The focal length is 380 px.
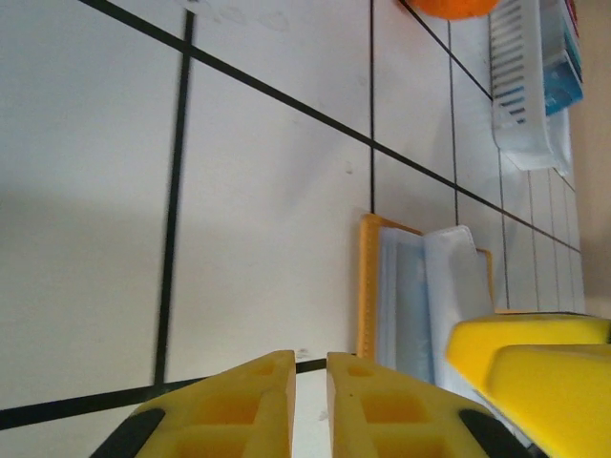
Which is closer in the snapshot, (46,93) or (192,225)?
(46,93)

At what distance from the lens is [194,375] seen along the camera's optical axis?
4.23 inches

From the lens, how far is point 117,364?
0.093 meters

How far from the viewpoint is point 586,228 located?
64.1 cm

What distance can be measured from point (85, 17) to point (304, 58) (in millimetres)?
83

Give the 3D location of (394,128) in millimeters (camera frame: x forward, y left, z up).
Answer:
(203, -49, 55)

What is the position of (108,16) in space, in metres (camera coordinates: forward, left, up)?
(0.099, 0.052, 0.057)

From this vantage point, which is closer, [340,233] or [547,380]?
[547,380]

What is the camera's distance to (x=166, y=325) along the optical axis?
103 mm

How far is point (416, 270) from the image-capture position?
18.2 cm

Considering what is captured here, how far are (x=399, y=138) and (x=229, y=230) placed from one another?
12.4cm

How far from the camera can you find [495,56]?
0.333 meters

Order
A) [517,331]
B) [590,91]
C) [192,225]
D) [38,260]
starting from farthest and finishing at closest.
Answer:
[590,91]
[517,331]
[192,225]
[38,260]

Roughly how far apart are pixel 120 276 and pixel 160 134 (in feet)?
0.134

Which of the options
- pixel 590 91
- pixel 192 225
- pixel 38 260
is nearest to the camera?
pixel 38 260

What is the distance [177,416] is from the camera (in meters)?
0.062

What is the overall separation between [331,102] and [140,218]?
100mm

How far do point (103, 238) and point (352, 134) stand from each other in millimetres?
118

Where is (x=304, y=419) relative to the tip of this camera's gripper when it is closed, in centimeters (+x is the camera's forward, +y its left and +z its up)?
(4.3, 0.1, -3.4)

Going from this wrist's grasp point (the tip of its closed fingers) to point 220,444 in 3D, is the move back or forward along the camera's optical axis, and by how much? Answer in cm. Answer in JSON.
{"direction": "back", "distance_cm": 3.6}

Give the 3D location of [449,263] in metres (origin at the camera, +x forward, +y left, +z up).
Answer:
(0.195, -0.075, -0.017)

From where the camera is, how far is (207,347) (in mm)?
111

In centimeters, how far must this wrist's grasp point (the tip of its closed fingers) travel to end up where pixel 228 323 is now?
3.5

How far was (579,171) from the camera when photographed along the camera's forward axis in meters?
0.658

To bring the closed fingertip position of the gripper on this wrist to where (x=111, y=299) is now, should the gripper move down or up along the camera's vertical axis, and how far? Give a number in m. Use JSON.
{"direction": "up", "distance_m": 0.017}

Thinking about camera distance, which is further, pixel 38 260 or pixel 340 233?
pixel 340 233

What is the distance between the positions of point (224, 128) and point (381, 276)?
0.088 meters
